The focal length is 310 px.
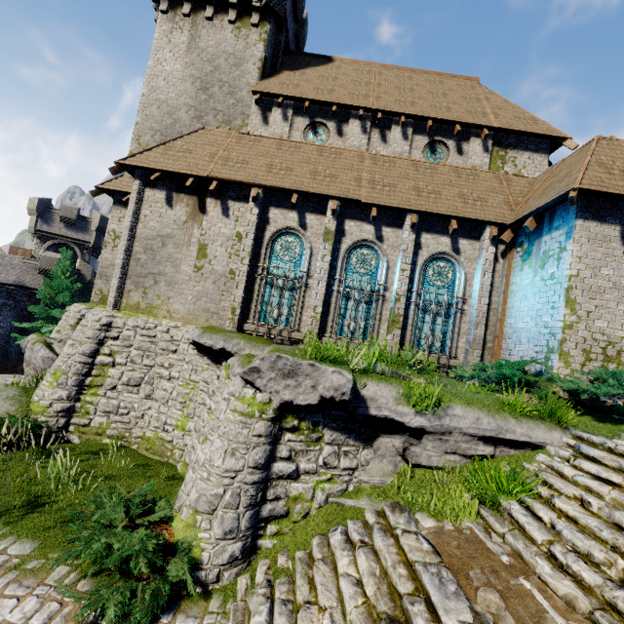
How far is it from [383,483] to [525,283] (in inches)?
334

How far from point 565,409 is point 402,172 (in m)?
10.4

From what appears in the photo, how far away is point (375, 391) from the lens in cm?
724

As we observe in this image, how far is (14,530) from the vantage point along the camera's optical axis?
6.07 meters

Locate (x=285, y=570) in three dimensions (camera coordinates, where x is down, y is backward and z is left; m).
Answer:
(4.66, -5.62, 0.48)

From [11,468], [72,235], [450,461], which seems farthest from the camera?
[72,235]

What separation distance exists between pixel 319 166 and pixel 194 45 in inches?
410

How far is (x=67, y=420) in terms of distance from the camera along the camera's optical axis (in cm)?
1060

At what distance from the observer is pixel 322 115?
1569 cm

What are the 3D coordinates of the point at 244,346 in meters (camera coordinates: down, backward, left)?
(1.05, -9.43, 2.05)

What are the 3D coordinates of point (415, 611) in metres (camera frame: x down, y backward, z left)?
(3.77, -3.92, -1.31)

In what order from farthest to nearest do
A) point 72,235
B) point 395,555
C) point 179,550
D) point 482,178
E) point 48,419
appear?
point 72,235
point 482,178
point 48,419
point 179,550
point 395,555

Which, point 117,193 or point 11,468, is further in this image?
point 117,193

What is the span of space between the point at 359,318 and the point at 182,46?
16787 mm

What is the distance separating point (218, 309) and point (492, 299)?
10.5 meters

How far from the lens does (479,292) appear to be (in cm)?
1154

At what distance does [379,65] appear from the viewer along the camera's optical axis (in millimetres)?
18844

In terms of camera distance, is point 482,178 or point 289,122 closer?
point 482,178

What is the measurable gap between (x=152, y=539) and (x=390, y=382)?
5.47 m

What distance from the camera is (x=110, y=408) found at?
35.6 ft

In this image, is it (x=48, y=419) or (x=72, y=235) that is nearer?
(x=48, y=419)

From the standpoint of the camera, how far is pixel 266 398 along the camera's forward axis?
6.59 metres

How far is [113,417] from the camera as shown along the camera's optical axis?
10781 mm
